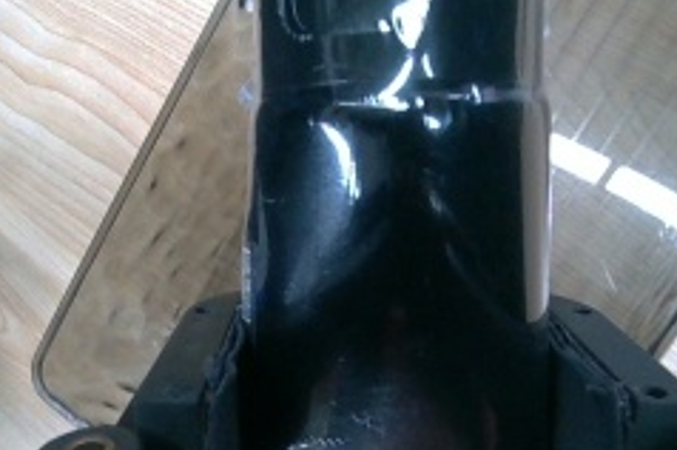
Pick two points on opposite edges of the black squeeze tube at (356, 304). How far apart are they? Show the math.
True size ~ 3.9 cm
Opposite edges: (246, 304), (544, 304)
Size in the image = 544 - 246 = 298 px
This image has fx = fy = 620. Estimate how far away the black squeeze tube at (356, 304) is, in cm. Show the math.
Depth = focal length * true size / size in the image = 620 * 3.9 / 298 = 8.1 cm
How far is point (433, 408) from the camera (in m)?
0.076
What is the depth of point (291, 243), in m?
0.077
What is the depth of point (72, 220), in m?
0.294
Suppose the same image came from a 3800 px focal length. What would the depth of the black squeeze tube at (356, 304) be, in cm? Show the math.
Depth = focal length * true size / size in the image = 3800 * 3.9 / 298 = 49.7 cm
